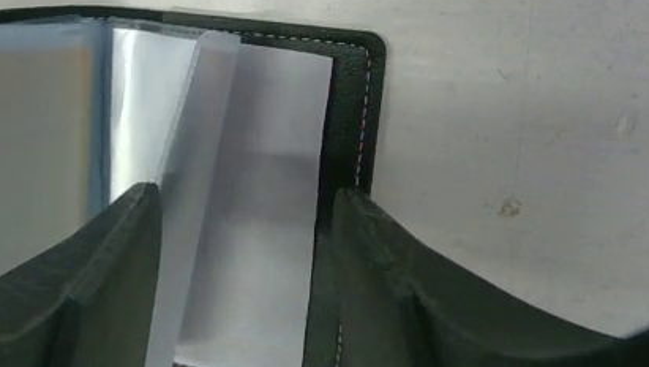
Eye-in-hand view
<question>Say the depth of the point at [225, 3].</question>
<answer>It's roughly 170mm from the lens.</answer>
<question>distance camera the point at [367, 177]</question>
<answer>The depth is 177mm.</answer>
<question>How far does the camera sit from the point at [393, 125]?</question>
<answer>173mm.</answer>
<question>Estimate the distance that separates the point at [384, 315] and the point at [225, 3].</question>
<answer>Best guess: 101mm.</answer>
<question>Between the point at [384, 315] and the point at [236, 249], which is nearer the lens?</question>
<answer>The point at [384, 315], by the look of it.</answer>
